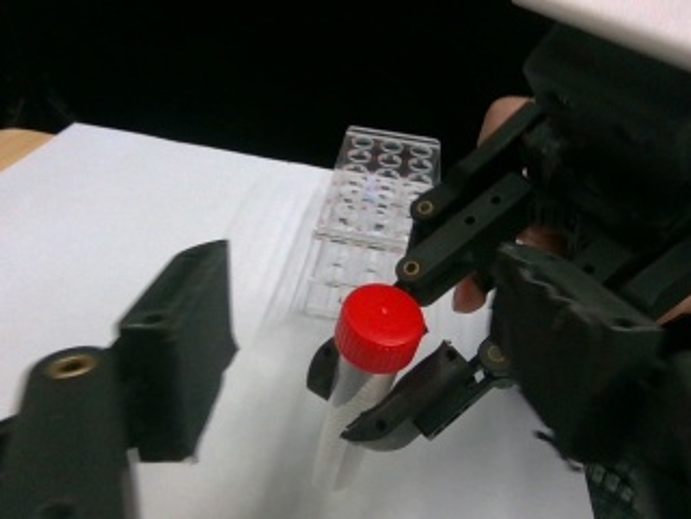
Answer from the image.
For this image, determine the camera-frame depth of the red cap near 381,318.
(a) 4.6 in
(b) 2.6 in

a

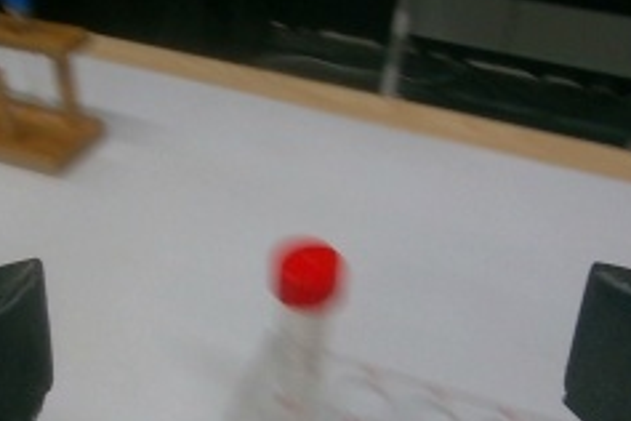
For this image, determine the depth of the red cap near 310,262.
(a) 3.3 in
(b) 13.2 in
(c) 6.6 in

c

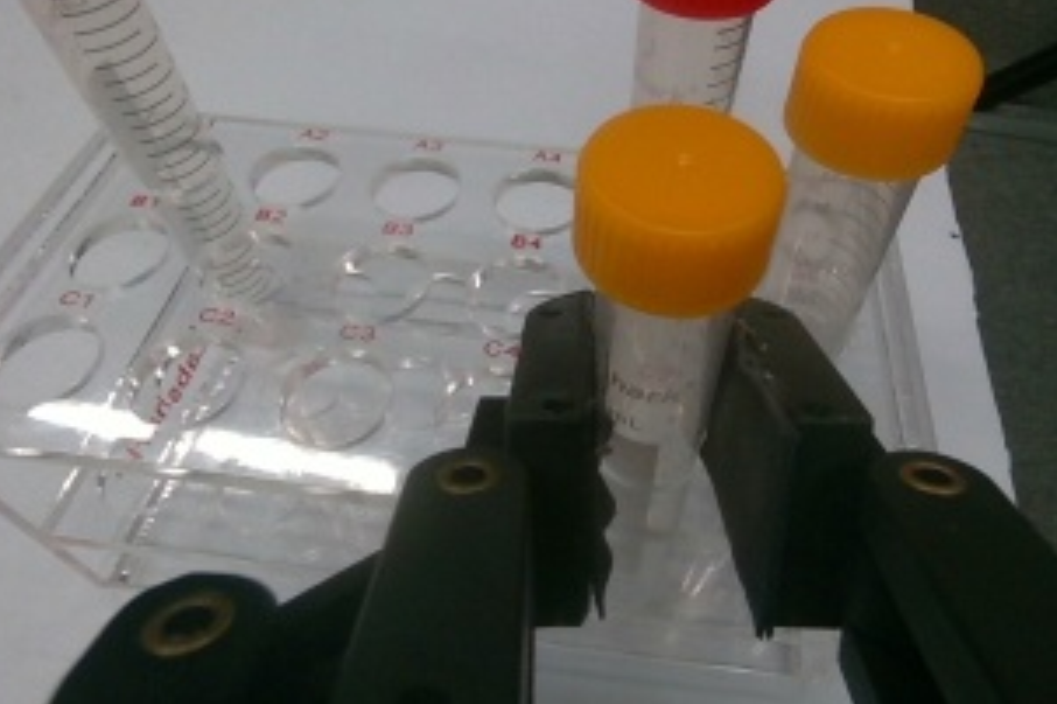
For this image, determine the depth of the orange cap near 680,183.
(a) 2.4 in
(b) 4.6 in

a

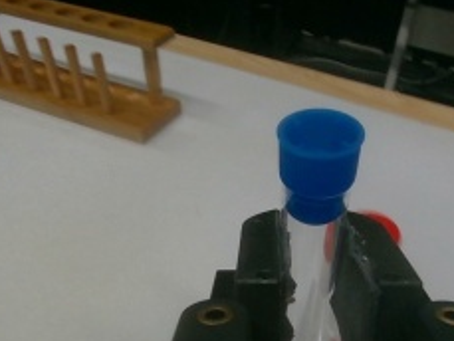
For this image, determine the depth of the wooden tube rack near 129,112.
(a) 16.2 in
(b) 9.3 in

a

